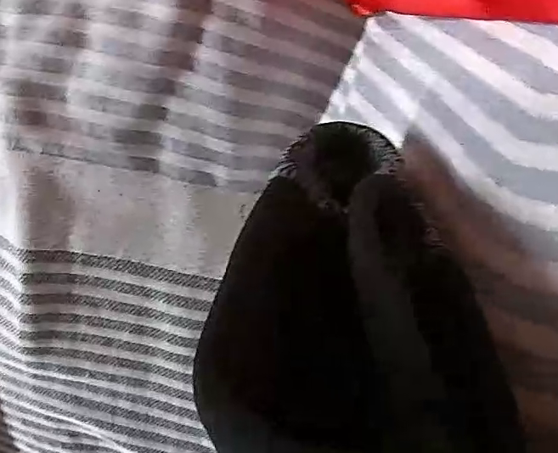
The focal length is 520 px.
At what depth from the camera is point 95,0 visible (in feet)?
0.729

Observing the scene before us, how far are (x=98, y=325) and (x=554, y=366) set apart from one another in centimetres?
26.6

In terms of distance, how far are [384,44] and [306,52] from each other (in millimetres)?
49

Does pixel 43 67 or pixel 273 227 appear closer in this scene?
pixel 273 227

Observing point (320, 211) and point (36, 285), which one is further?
point (36, 285)

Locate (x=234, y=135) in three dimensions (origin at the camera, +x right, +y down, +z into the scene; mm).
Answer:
(-23, -47, 265)

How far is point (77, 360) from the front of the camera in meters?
0.312

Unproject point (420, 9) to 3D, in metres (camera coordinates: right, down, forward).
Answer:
(0.046, -0.081, 0.174)

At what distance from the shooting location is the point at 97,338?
0.308m

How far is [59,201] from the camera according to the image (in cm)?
26.3

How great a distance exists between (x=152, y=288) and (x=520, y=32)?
235 mm

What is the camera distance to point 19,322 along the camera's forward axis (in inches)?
11.49

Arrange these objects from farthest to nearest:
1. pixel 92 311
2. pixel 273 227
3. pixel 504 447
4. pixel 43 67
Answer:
1. pixel 92 311
2. pixel 43 67
3. pixel 273 227
4. pixel 504 447

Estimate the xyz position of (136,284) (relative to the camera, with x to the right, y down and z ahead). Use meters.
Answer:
(-0.083, 0.030, 0.295)

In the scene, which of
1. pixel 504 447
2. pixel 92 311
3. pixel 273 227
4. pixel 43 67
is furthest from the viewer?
pixel 92 311

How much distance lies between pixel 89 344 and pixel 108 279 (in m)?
0.050

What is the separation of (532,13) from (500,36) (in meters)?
0.018

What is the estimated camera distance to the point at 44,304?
289 mm

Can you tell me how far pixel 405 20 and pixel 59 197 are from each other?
0.187m

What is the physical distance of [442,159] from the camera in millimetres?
158

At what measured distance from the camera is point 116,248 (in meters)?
0.283

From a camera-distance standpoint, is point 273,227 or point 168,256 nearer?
point 273,227

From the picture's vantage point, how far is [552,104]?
11.9 cm
